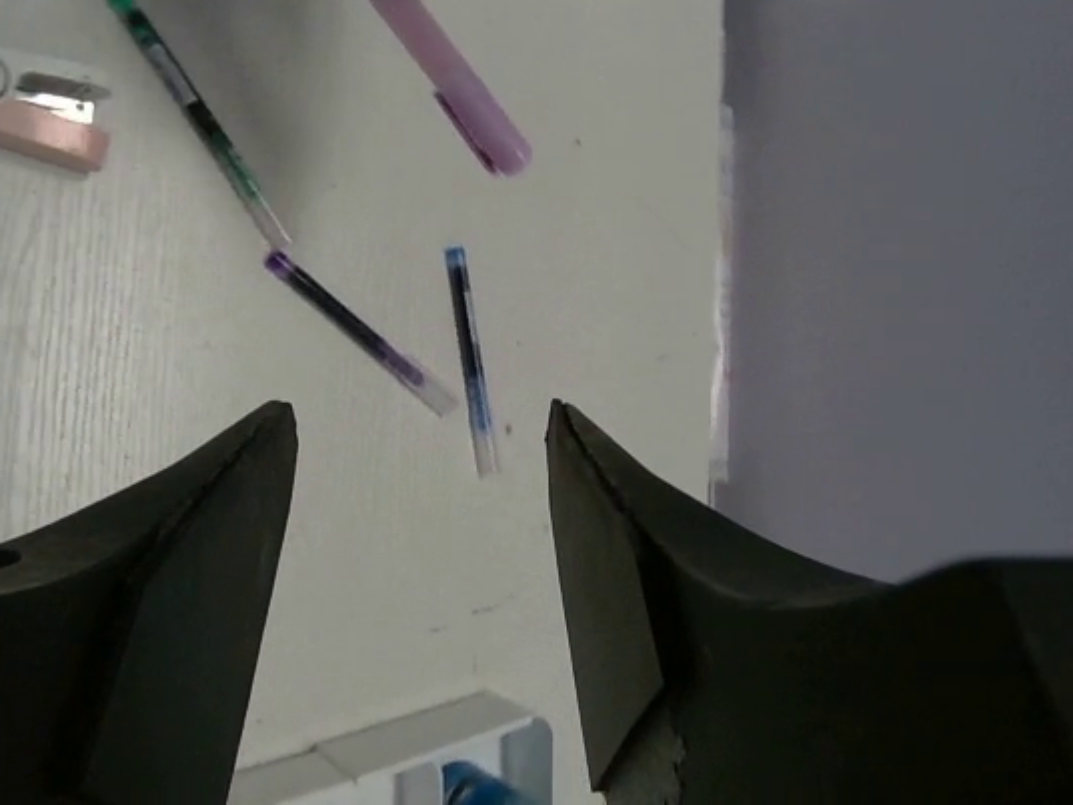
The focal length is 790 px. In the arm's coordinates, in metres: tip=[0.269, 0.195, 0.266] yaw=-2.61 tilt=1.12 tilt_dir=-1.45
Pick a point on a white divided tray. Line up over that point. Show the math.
White divided tray: pixel (387, 763)
Spot straight below the gripper: (73, 409)
Offset right in the image ≈ 0.144 m
Offset up in the image ≈ -0.175 m
Image right, in the arm's axes = (cos(yaw), sin(yaw)) = (cos(-2.61), sin(-2.61)) = (-0.862, -0.507)
Image up, in the arm's axes = (-sin(yaw), cos(yaw)) = (0.507, -0.862)
Move = offset right * image right + offset up * image up = 0.144 * (-0.862, -0.507) + (-0.175) * (0.507, -0.862) = (-0.213, 0.078) m
New position = tip + move = (0.269, 0.195) + (-0.213, 0.078) = (0.056, 0.273) m
Distance to move = sqrt((-0.213)^2 + 0.078^2) = 0.227 m
Already lined up (within 0.02 m)? 0.227 >= 0.02, so no
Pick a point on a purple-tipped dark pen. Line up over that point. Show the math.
Purple-tipped dark pen: pixel (281, 265)
Spot straight below the gripper: (73, 409)
Offset right in the image ≈ 0.095 m
Offset up in the image ≈ 0.074 m
Image right, in the arm's axes = (cos(yaw), sin(yaw)) = (cos(-2.61), sin(-2.61)) = (-0.862, -0.507)
Image up, in the arm's axes = (-sin(yaw), cos(yaw)) = (0.507, -0.862)
Move = offset right * image right + offset up * image up = 0.095 * (-0.862, -0.507) + 0.074 * (0.507, -0.862) = (-0.044, -0.112) m
New position = tip + move = (0.269, 0.195) + (-0.044, -0.112) = (0.225, 0.083) m
Distance to move = sqrt((-0.044)^2 + (-0.112)^2) = 0.120 m
Already lined up (within 0.02 m)? 0.120 >= 0.02, so no
